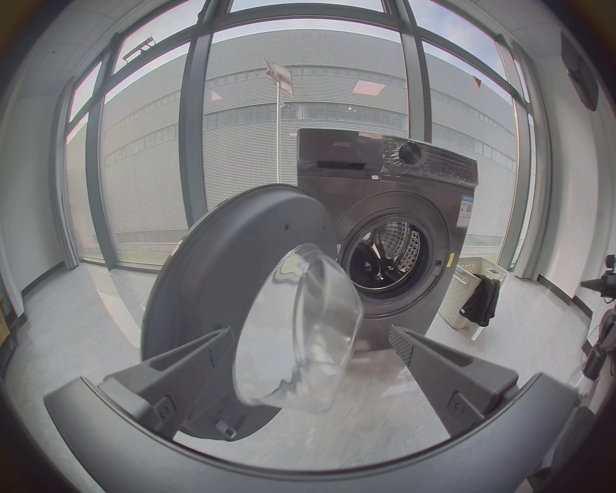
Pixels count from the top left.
1. Say the depth of pixel <253, 245>. [centimeters] Roughly is fine. Tell me briefly.
The distance from the camera to pixel <253, 245> is 15 cm.
2. Give me the range from the camera to pixel <435, 205>. [centimeters] Roughly is fine. Tell me briefly.
The camera is separated from pixel <435, 205> by 42 cm.
3. Roughly how much farther back than pixel <365, 134> is pixel <173, 218>? [centimeters] Roughly is fine. Tell me briefly.
In this image, pixel <173, 218> is behind pixel <365, 134> by roughly 67 cm.
4. In this picture, how far from the camera is pixel <287, 126>? [centimeters] Roughly is fine. Tell me briefly.
From where the picture was taken, pixel <287, 126> is about 89 cm away.
